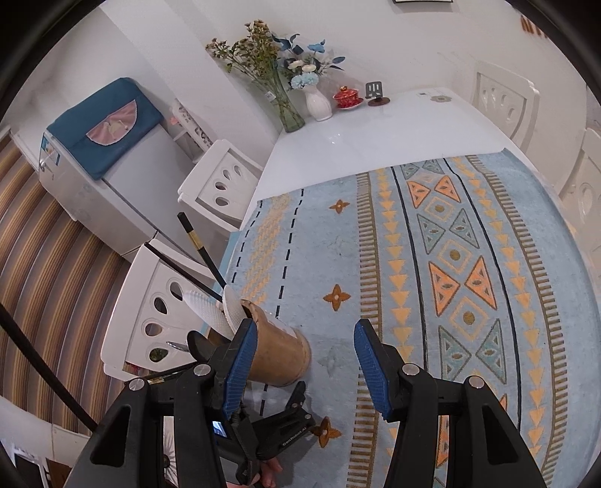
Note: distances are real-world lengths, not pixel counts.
Input: Estimate the distance that separates the spot at [393, 108] and the spot at [436, 93]. Roughly is fine. Tell me briefly.
Output: roughly 24 cm
Input: What's the distance to the spot at [393, 108] from the camera position? Roughly is fine. Tell me briefly.
Output: 66 cm or so.
Input: How far is the spot at [355, 276] from me, looking through this camera? Roughly is fine. Tell me briefly.
Output: Somewhere near 36 cm.
Input: Estimate the camera's range to the spot at [166, 277]. Roughly is fine. Tell me briefly.
Output: Close to 53 cm.
Input: Which of the two, the spot at [349, 222] or the spot at [412, 104], is further from the camera? Tell me briefly.
Output: The spot at [412, 104] is the farther one.
Input: Depth to the spot at [236, 95], please. Roughly is fine. Tell me briefly.
Output: Somewhere near 69 cm.
